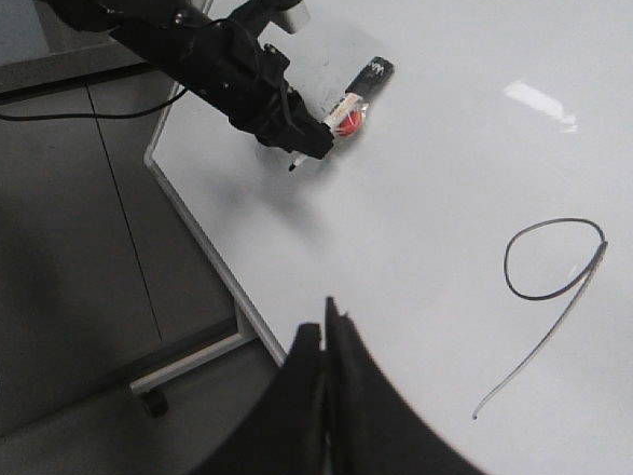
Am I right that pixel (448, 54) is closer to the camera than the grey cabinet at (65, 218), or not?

yes

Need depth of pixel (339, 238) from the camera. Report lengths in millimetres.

I'd say 541 mm.

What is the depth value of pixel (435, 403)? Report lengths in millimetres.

I'd estimate 444 mm.

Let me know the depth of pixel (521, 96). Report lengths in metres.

0.405 m from the camera.

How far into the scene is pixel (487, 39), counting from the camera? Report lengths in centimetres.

That's 42.7 cm.

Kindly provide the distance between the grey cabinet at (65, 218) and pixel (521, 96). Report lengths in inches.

I'd say 31.5 in.

